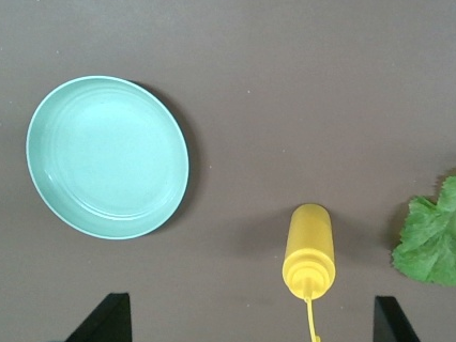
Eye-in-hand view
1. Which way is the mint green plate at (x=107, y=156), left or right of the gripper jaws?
left
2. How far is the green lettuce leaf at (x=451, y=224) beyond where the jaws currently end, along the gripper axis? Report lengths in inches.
12.1 inches
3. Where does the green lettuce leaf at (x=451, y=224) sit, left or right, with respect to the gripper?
right
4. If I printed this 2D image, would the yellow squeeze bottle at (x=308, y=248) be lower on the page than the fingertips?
no
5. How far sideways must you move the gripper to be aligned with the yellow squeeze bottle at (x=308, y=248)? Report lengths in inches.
1.3 inches right
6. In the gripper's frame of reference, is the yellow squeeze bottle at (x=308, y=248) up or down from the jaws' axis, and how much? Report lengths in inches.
1.5 inches down
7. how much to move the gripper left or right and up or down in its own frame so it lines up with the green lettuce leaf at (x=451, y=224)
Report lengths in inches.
8.2 inches right, 2.3 inches down
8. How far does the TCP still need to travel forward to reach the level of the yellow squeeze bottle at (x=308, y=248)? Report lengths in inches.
7.0 inches
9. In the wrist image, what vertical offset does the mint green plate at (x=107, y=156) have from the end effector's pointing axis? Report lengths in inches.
0.7 inches up
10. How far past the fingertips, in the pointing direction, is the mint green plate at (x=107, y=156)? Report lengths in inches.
13.6 inches
